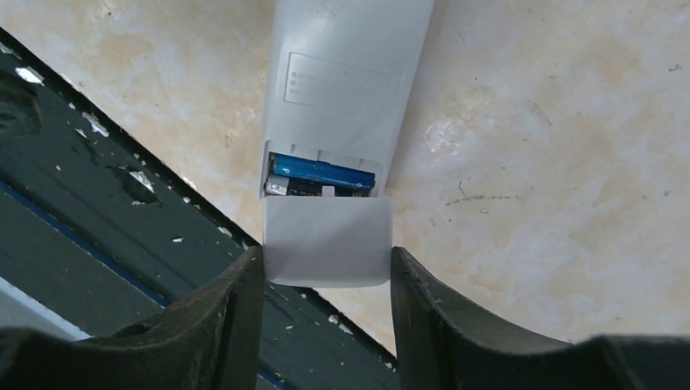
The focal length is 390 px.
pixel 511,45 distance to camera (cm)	14.9
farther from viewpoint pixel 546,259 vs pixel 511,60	pixel 546,259
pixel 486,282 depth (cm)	19.6
